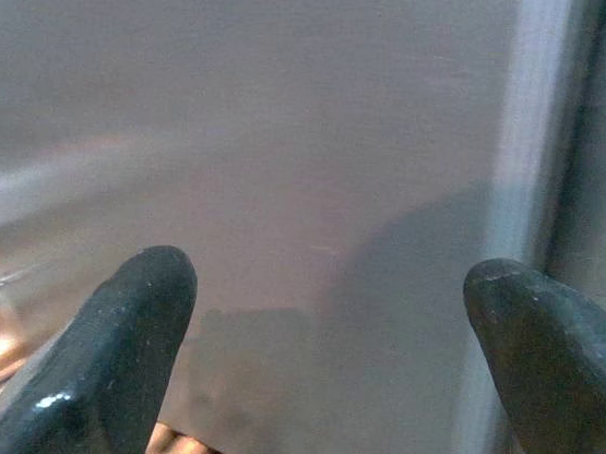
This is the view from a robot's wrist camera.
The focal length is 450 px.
1. In this picture, how far from the camera is the point at 563,337?
about 6.9 centimetres
2. In this picture, how far from the camera is the point at 458,19?
about 13.2 centimetres
3. In this picture, how far from the camera is the point at 545,124?
about 13.4 centimetres
4. In this picture, how far from the camera is the point at 175,290?
about 8.5 centimetres
5. In this picture, how far from the camera is the point at 98,321?
about 6.5 centimetres
